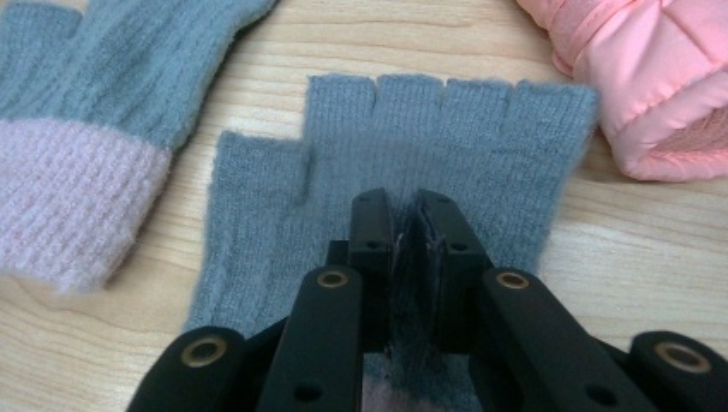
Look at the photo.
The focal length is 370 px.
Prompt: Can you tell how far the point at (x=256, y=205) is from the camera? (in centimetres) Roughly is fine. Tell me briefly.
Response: That's 10 centimeters.

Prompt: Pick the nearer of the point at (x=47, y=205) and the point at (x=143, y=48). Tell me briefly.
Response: The point at (x=47, y=205), it seems.

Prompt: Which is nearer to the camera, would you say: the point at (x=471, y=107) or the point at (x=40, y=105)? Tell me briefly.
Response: The point at (x=471, y=107) is nearer.

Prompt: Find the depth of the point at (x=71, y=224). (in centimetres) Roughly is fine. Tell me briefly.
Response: The depth is 11 centimeters.

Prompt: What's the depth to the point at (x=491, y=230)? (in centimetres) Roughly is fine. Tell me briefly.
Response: 10 centimeters or so.

